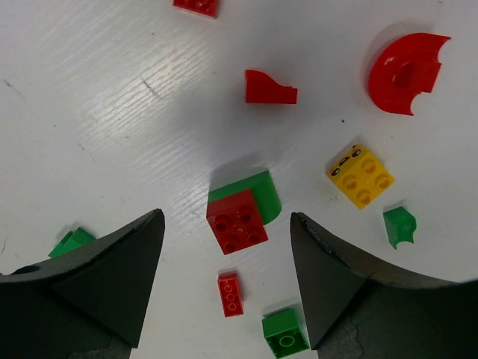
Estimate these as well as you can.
> How far ahead of the fingertips, along the approach axis, is the yellow brick at <360, 174>?
About 0.049 metres, forward only.
> Find: distance between gripper tips and the red square brick at <237, 221>.
Around 0.039 metres to the red square brick at <237, 221>.
> Give the distance from the end effector fingertips to the small red brick at <230, 294>.
My estimate: 0.119 metres.
> Is the yellow brick at <360, 174> to the gripper's left or to its right?
That's right.
> Is the green brick at <284, 332> sitting left or right of the fingertips?
For the green brick at <284, 332>, it's right.
> How far does the red arch at <407, 71> sit from the gripper fingertips?
Estimated at 0.141 metres.
